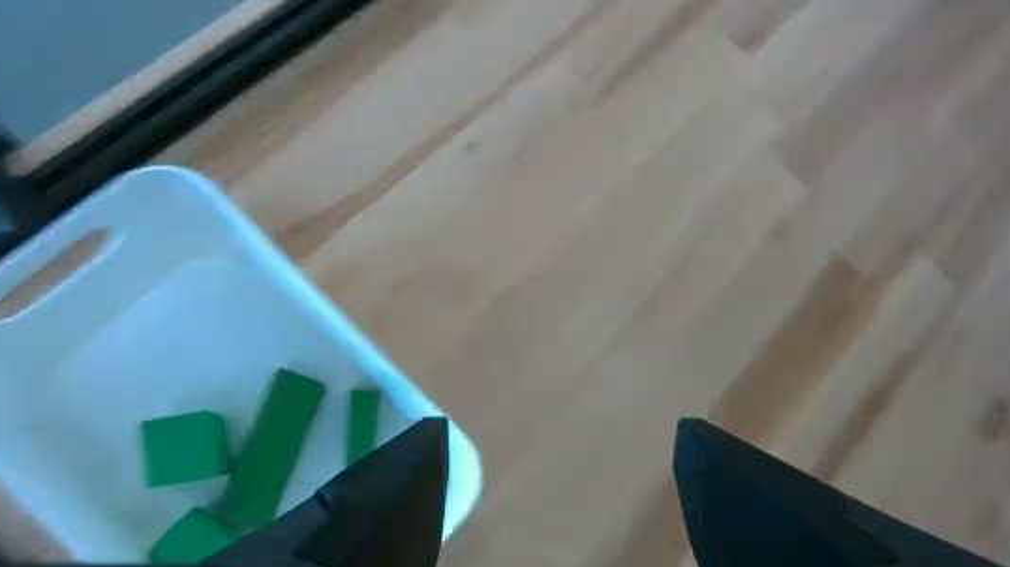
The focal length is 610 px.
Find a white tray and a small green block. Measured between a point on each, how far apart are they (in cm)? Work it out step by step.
White tray: at (160, 337), depth: about 30.8 cm
Small green block: at (198, 536), depth: about 27.1 cm
Offset in the image plane: about 9.8 cm
Depth offset = 30.8 - 27.1 = 3.7 cm
Distance = sqrt(offset in the image plane^2 + depth offset^2) = sqrt(9.8^2 + 3.7^2) = 10.5 cm
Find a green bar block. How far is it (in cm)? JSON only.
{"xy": [365, 397], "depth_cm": 31.2}
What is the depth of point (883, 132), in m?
0.433
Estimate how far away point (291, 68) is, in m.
0.353
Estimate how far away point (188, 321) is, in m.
0.312
